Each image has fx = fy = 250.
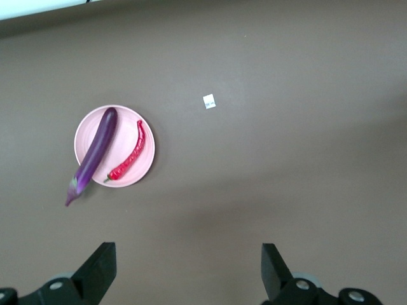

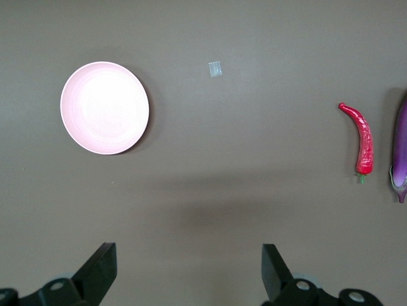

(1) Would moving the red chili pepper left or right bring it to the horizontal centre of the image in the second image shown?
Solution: Left.
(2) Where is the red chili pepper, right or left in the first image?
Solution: Left.
